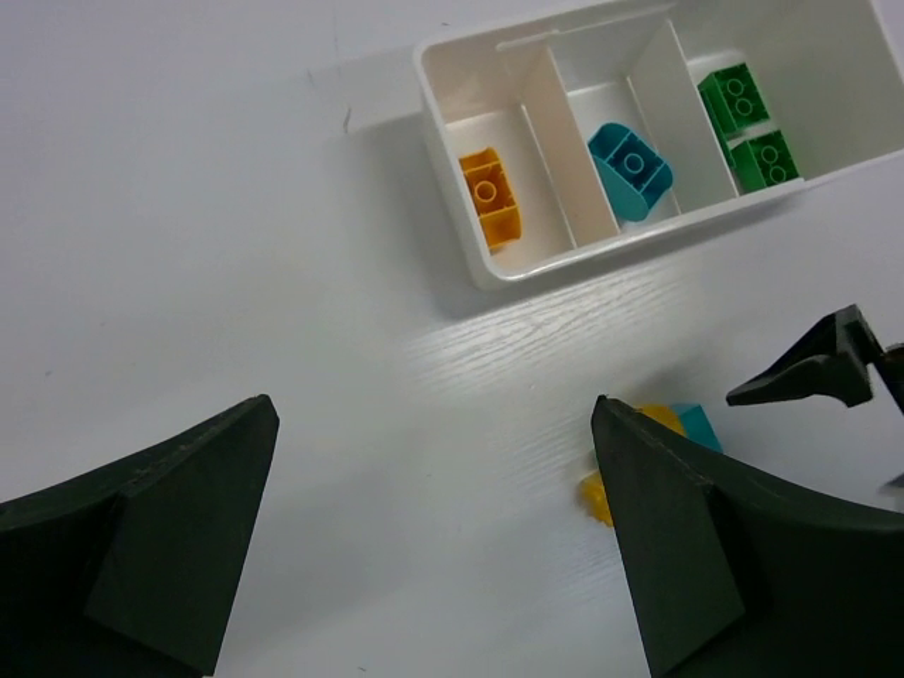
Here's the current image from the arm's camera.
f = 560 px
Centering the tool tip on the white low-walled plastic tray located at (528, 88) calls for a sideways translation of 0.06m to the right.
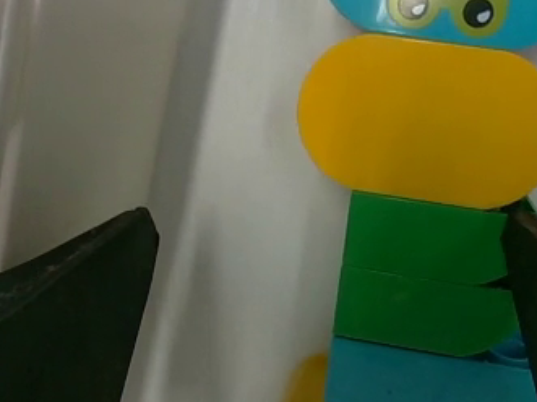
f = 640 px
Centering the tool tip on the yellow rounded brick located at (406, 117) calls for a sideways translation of 0.02m to the right.
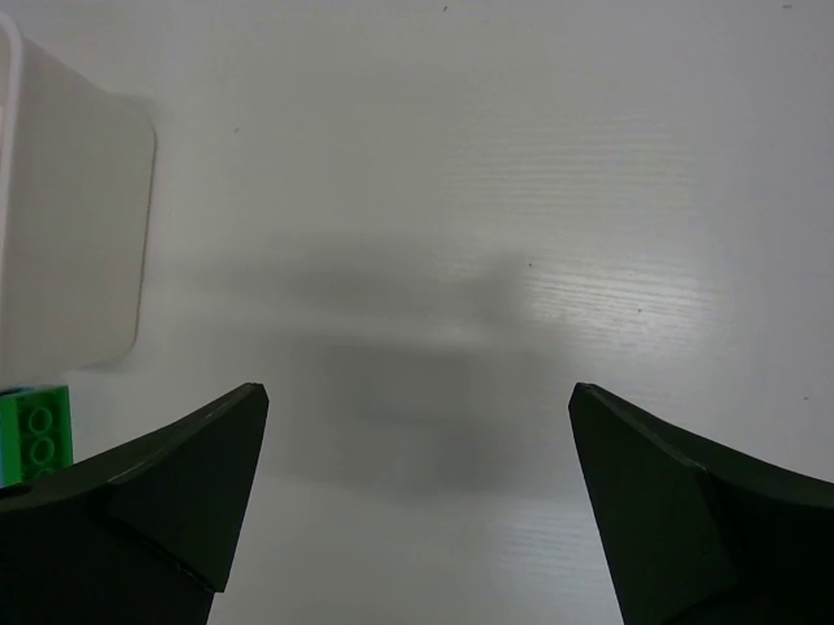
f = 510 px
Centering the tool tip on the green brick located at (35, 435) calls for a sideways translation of 0.20m to the left.
